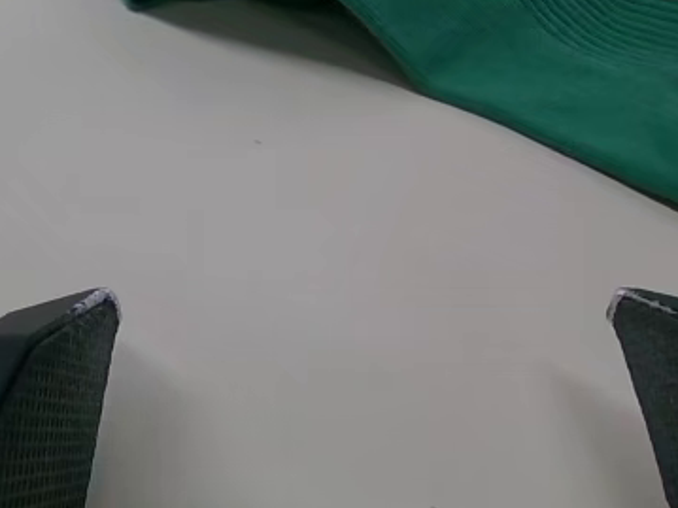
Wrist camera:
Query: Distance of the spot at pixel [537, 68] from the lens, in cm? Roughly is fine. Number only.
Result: 19
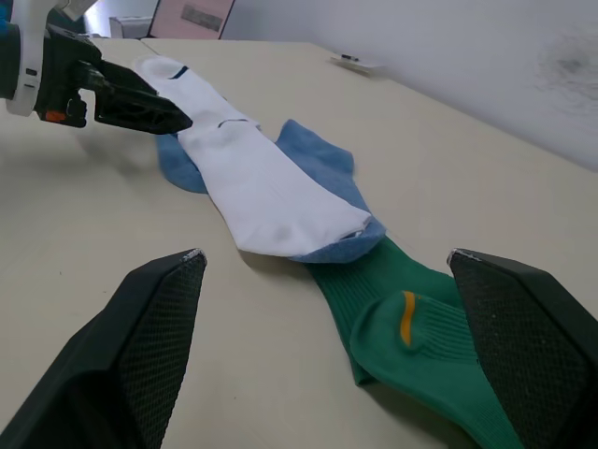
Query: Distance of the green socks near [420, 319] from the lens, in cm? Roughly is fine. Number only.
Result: 20
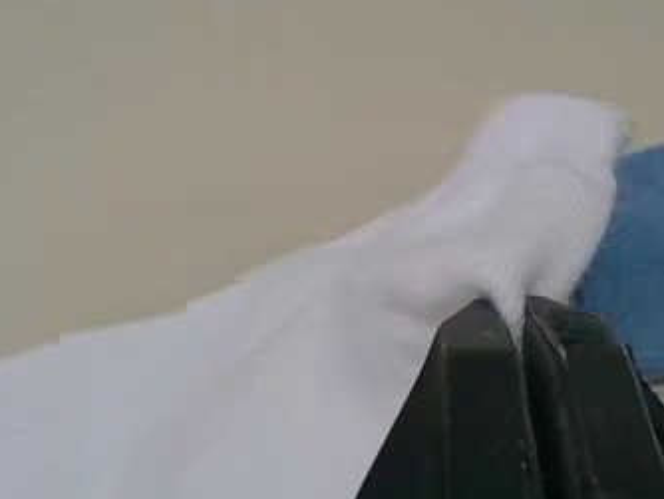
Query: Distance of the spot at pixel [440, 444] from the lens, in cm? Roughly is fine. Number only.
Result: 7
